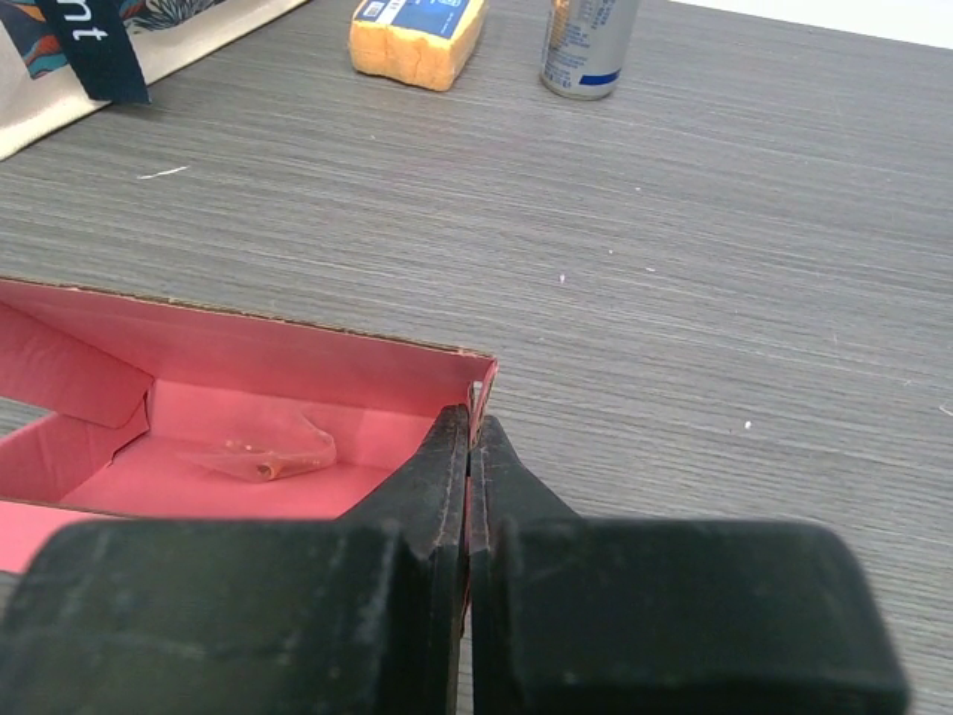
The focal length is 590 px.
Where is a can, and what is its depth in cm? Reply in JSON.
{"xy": [590, 30], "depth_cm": 34.1}
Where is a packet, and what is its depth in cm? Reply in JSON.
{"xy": [75, 55], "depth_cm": 29.9}
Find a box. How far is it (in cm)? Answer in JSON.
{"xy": [143, 380], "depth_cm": 19.8}
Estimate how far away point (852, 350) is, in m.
0.270
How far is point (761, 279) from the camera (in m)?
0.293
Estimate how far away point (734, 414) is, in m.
0.243
